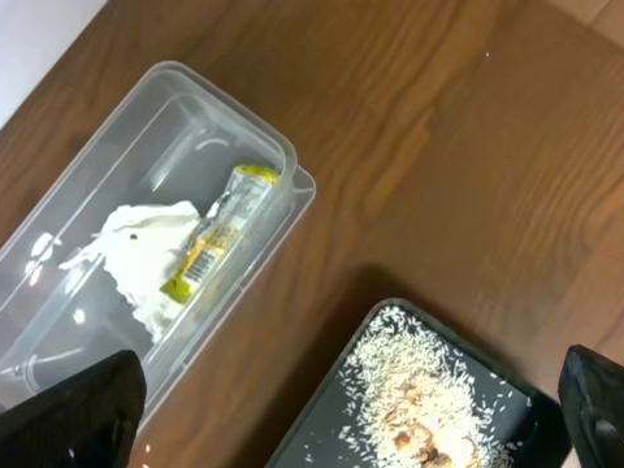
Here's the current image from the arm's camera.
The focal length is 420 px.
Based on this photo, what's the distance between the black tray at pixel (x=320, y=423) and the surface at (x=603, y=347), in inches? As the crow flies, the black tray at pixel (x=320, y=423) to the surface at (x=603, y=347) is 10.2 inches.
depth from camera for the black tray at pixel (x=320, y=423)
(Unit: inches) The photo places the black tray at pixel (x=320, y=423) at a depth of 14.5 inches.
please estimate depth for the surface at (x=261, y=272)
(Unit: inches) By my estimate, the surface at (x=261, y=272) is 15.5 inches from the camera.
Depth estimate for the surface at (x=95, y=278), please. (Unit: inches) The depth at the surface at (x=95, y=278) is 15.8 inches.
distance camera the surface at (x=228, y=216)
(Unit: inches) By my estimate, the surface at (x=228, y=216) is 14.5 inches from the camera.
The surface at (x=612, y=329) — depth, in inches? From the viewpoint of this photo, the surface at (x=612, y=329) is 14.0 inches away.
Find the depth of the surface at (x=555, y=330). (Unit: inches) The photo places the surface at (x=555, y=330) at a depth of 14.2 inches.
